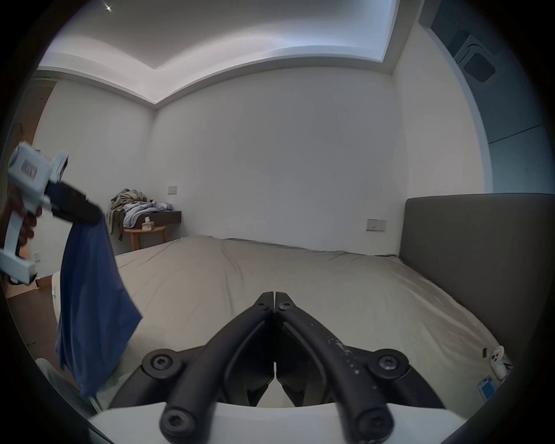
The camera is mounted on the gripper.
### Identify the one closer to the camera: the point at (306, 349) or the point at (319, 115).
point at (306, 349)

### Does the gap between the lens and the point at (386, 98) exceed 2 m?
No.

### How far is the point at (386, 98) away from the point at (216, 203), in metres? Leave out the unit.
1.99

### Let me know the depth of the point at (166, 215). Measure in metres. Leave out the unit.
1.47

